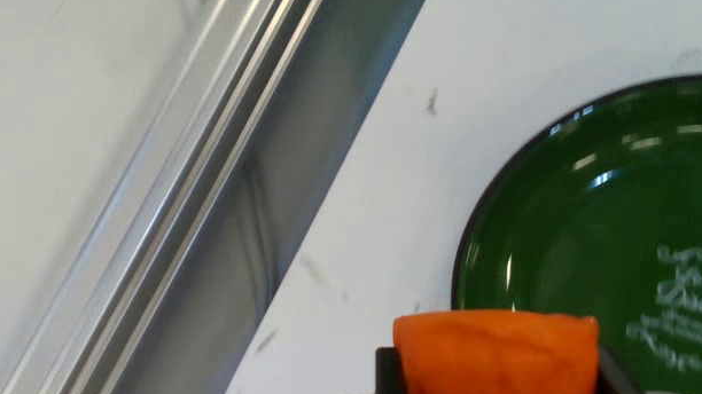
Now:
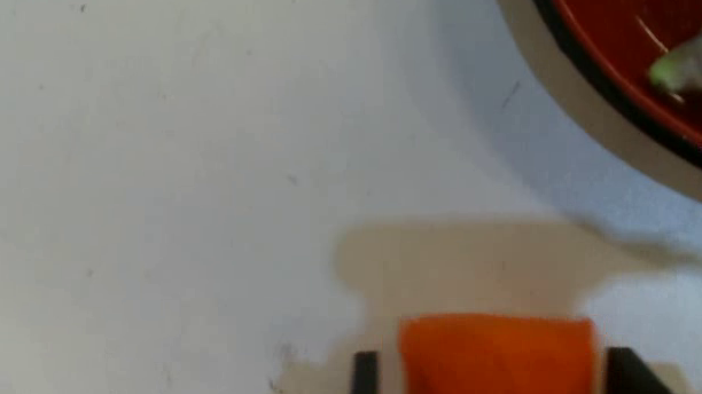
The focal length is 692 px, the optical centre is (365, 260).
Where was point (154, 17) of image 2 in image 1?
out of view
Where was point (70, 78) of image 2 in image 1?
out of view
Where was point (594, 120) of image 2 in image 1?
out of view
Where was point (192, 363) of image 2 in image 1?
out of view
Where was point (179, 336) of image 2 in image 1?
out of view
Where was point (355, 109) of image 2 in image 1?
out of view
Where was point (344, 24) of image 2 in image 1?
out of view
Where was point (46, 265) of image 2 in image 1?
out of view
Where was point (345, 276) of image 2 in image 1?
out of view
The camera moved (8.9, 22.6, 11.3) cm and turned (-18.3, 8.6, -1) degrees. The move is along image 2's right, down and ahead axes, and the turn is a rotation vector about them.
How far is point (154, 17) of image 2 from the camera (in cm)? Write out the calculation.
Match in image 1: out of view, so can't triangulate
Estimated depth ≈ 27.4 cm
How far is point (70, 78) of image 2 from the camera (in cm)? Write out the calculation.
Match in image 1: out of view, so can't triangulate
Estimated depth ≈ 28.1 cm
